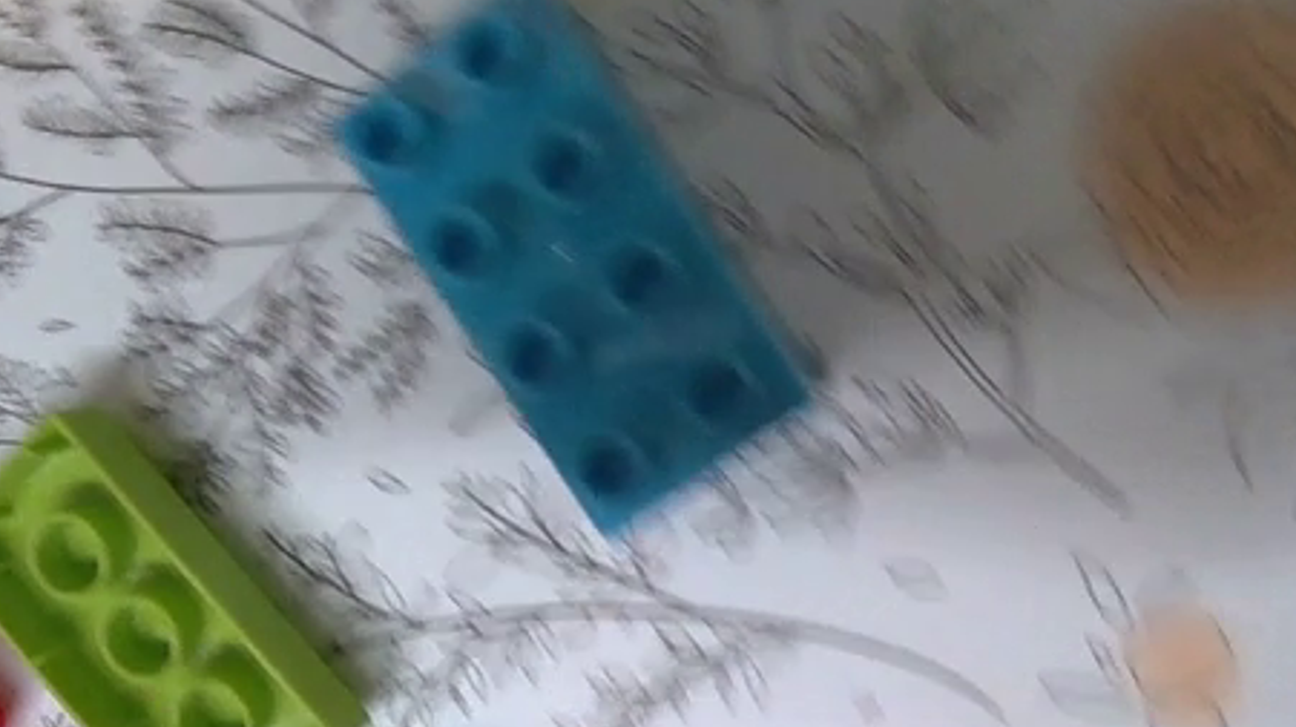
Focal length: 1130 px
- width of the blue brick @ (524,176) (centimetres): 3
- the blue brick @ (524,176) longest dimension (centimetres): 6
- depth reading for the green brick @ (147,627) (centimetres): 17
